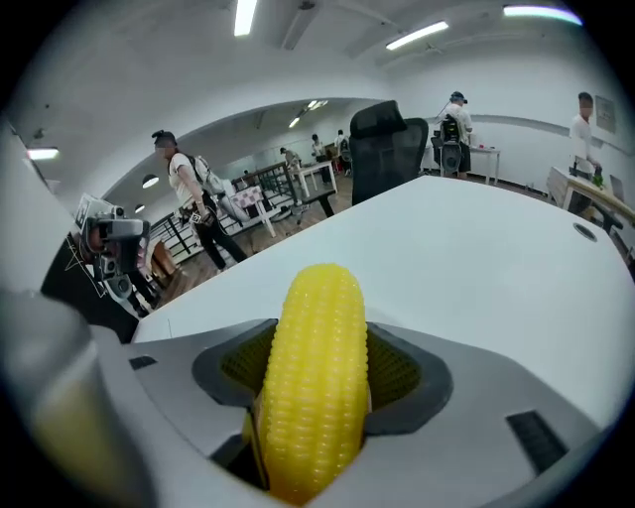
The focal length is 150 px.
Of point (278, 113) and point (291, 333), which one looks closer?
point (291, 333)

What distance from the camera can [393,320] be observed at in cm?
11.0

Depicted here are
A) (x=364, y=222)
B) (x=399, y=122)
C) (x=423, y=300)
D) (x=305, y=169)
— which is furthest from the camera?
(x=305, y=169)

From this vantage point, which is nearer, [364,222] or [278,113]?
[364,222]

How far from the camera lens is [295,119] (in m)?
4.210

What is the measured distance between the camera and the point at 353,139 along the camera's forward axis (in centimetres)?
81.4

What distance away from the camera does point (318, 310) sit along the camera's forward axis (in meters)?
0.079

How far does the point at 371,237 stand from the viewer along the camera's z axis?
0.220 m

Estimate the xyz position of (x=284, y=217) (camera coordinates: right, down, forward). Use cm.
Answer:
(-67.7, -58.1, 286.0)

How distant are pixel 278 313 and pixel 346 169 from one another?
545.6 centimetres

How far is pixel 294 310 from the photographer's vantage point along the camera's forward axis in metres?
0.082

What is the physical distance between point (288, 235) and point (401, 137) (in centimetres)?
184.1

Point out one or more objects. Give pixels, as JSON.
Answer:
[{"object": "corn cob", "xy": [316, 386]}]

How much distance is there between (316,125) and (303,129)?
0.476 meters

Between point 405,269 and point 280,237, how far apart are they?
2.161 metres

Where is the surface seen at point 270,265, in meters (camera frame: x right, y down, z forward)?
(-0.076, 0.028, 0.228)

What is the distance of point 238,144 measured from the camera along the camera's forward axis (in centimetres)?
400.5

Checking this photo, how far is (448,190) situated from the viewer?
0.300 m
